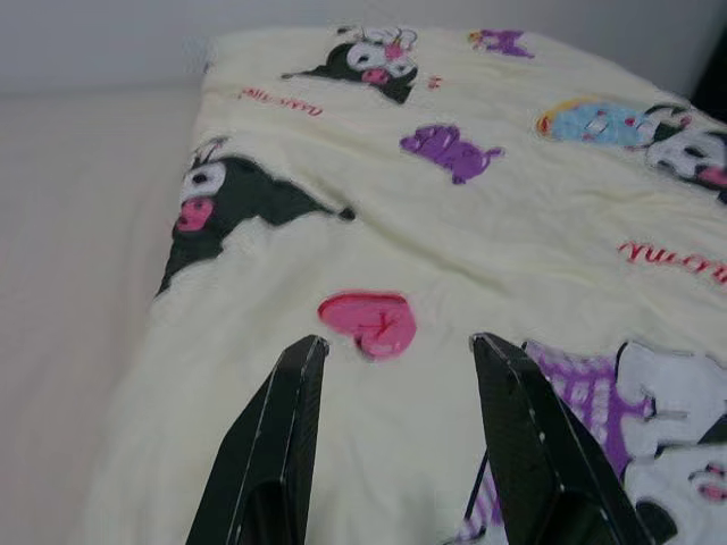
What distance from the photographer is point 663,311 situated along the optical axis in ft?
1.118

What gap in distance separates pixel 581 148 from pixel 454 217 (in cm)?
21.5

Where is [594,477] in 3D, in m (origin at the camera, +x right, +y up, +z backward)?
(0.034, -0.030, -0.068)

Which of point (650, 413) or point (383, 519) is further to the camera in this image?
point (650, 413)

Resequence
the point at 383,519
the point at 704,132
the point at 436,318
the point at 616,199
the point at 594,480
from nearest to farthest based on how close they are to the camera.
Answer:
the point at 594,480, the point at 383,519, the point at 436,318, the point at 616,199, the point at 704,132

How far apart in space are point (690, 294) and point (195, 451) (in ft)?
1.204

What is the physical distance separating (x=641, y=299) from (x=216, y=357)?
1.023 feet

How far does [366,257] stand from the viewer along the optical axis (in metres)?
0.398

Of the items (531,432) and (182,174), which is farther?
(182,174)

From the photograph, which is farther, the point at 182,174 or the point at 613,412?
the point at 182,174

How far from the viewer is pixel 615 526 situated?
6.3 cm

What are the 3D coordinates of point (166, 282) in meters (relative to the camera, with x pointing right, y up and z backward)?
(-0.160, -0.007, -0.373)

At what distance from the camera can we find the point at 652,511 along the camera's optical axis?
0.759 ft

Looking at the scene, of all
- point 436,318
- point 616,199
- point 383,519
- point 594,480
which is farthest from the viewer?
point 616,199

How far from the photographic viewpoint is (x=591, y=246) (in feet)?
1.353

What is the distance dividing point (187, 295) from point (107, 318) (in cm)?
11.9

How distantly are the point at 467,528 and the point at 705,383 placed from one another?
0.594 ft

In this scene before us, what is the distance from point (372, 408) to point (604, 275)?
232mm

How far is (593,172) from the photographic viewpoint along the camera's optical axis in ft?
1.670

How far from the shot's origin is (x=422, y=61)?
2.486ft

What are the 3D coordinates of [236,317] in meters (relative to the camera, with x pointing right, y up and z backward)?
(-0.092, -0.031, -0.331)

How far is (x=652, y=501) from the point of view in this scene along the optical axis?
234 millimetres

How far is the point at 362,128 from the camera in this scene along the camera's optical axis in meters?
0.594
